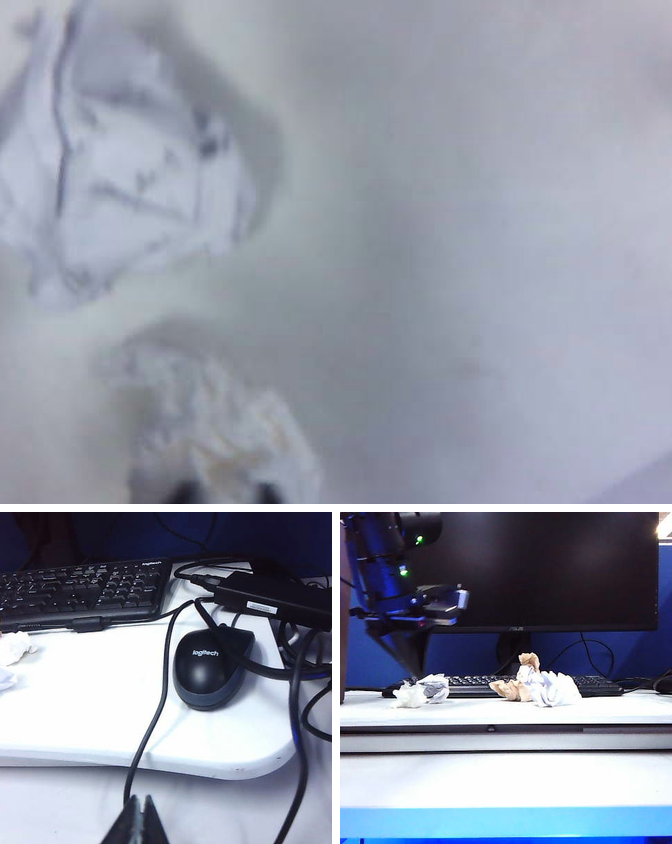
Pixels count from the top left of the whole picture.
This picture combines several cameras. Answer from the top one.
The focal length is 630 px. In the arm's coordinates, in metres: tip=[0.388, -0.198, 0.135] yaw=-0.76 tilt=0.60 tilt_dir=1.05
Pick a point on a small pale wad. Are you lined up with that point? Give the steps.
Small pale wad: pixel (231, 436)
Going straight down, the gripper lands at: (273, 434)
Error right in the image ≈ -0.008 m
Error up in the image ≈ 0.000 m
Image right, in the arm's axes = (cos(yaw), sin(yaw)) = (cos(-0.76), sin(-0.76)) = (0.725, -0.689)
Image up, in the arm's axes = (-sin(yaw), cos(yaw)) = (0.689, 0.725)
Move = error right × image right + error up × image up = -0.008 × (0.725, -0.689) + 0.000 × (0.689, 0.725) = (-0.006, 0.006) m
Target = tip + move = (0.388, -0.198) + (-0.006, 0.006) = (0.382, -0.192) m
Length of the move = √((-0.006)² + 0.006²) = 0.008 m
Lined up (within 0.02 m)? 0.008 < 0.02, so yes
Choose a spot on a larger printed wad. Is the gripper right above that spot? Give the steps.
Larger printed wad: pixel (105, 187)
Going straight down, the gripper lands at: (273, 434)
Error right in the image ≈ -0.026 m
Error up in the image ≈ 0.047 m
Image right, in the arm's axes = (cos(yaw), sin(yaw)) = (cos(-0.76), sin(-0.76)) = (0.725, -0.689)
Image up, in the arm's axes = (-sin(yaw), cos(yaw)) = (0.689, 0.725)
Move = error right × image right + error up × image up = -0.026 × (0.725, -0.689) + 0.047 × (0.689, 0.725) = (0.014, 0.052) m
Target = tip + move = (0.388, -0.198) + (0.014, 0.052) = (0.402, -0.146) m
Length of the move = √(0.014² + 0.052²) = 0.054 m
Lined up (within 0.02 m)? 0.054 ≥ 0.02, so no
